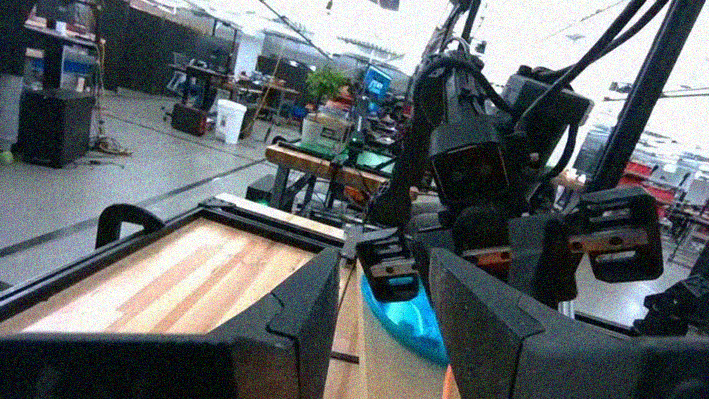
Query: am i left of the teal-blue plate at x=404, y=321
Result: Yes
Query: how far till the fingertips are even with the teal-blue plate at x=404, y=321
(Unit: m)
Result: 0.133 m
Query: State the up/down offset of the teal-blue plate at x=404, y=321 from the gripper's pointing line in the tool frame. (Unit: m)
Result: Down 0.127 m
